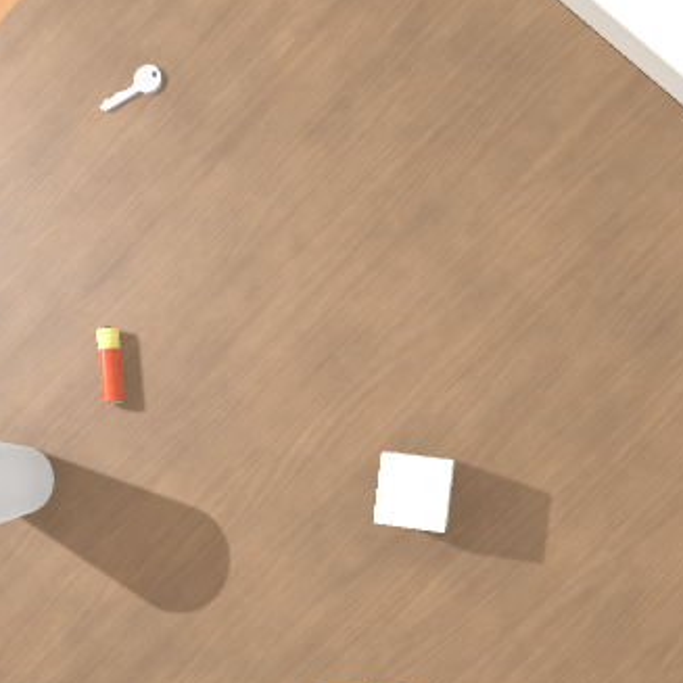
Which is further off, the battery @ (x=109, y=366) or the block @ (x=414, y=491)? Answer in a sentence.
That's the battery.
What's the distance from my viewpoint to the key @ (x=140, y=84)? Answer in a sentence.
It's roughly 559 millimeters from the lens.
How far from the camera would you say the point at (x=389, y=80) is? Tell me briefly.
533 millimeters, roughly.
How far back from the lens is the point at (x=251, y=216)? Tell me briefly.
537 millimeters, roughly.
What is the distance between the block @ (x=414, y=491) and the battery @ (x=109, y=366), measured point to point? Tell me briefly.
Somewhere around 222 millimeters.
